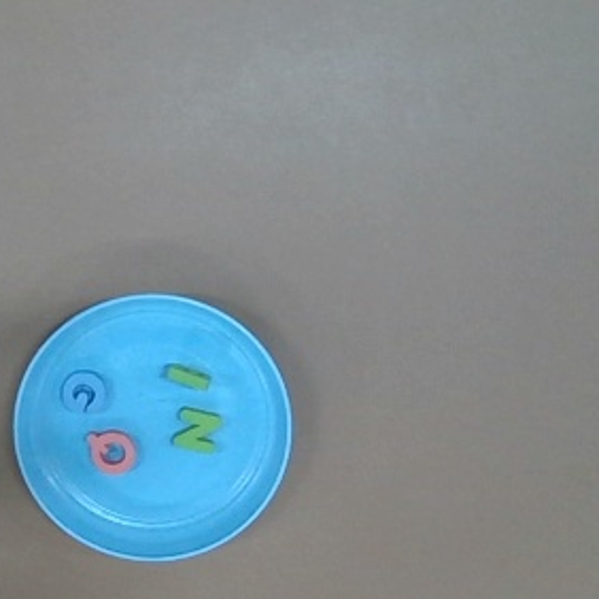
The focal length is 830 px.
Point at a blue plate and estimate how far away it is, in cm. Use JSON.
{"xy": [156, 523], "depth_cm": 61.6}
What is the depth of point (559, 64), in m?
0.56
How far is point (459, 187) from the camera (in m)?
0.58
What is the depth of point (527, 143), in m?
0.57
